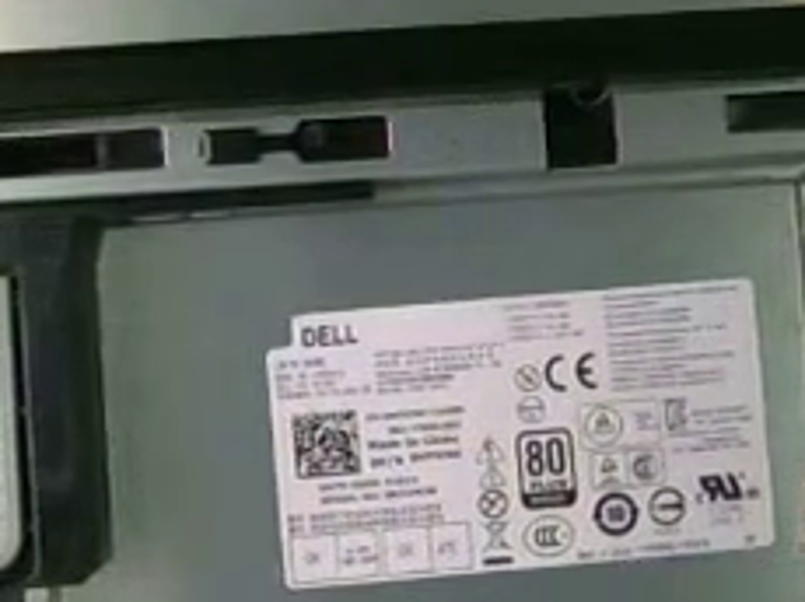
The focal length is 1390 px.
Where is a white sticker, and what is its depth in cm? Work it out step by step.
Location: (519, 432)
Opposite edges: (278, 454), (762, 412)
Apparent span = √((762 - 278)² + (454 - 412)²) = 486 px
Physical span ≈ 7.6 cm
Distance = focal length · physical span / apparent span = 1390 · 7.6 / 486 = 21.7 cm
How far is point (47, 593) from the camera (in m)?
0.212
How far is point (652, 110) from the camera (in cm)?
20.8
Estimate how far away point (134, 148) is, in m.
0.206
